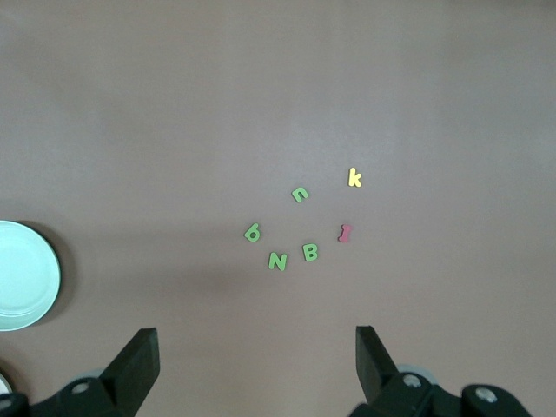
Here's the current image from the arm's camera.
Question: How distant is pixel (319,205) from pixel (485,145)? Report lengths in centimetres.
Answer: 33.4

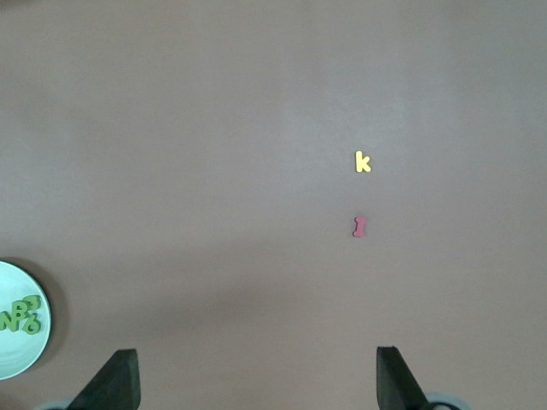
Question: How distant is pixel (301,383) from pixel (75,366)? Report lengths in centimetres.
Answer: 38.1

